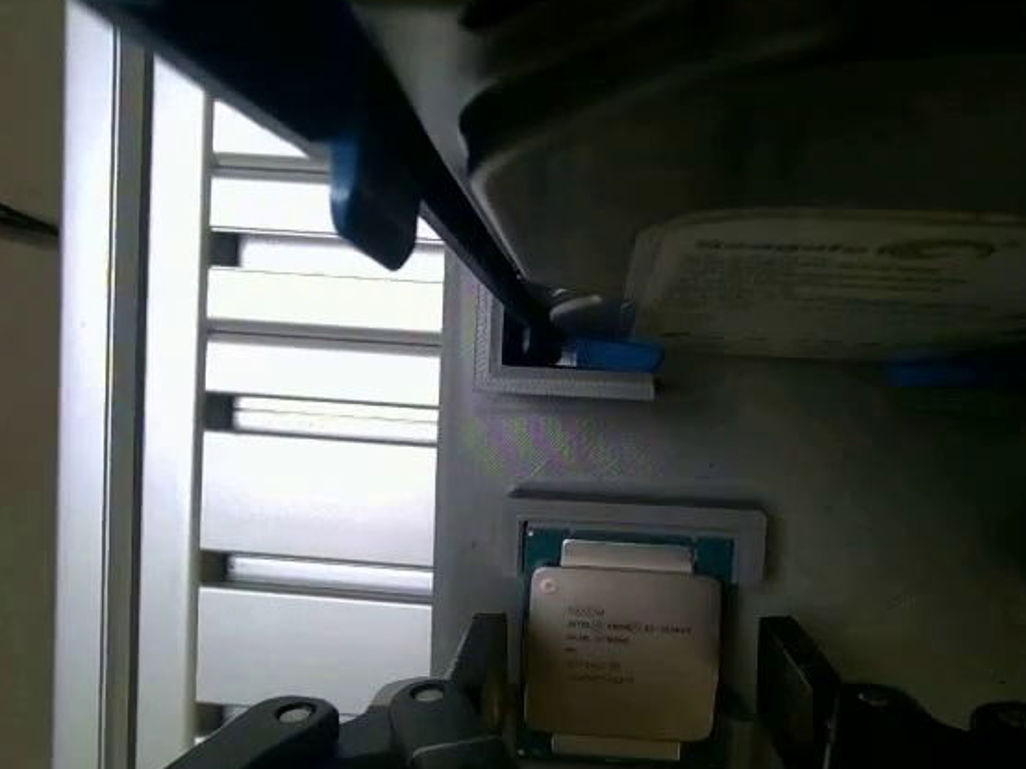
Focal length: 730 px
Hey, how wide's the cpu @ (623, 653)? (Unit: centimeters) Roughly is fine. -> about 4 cm
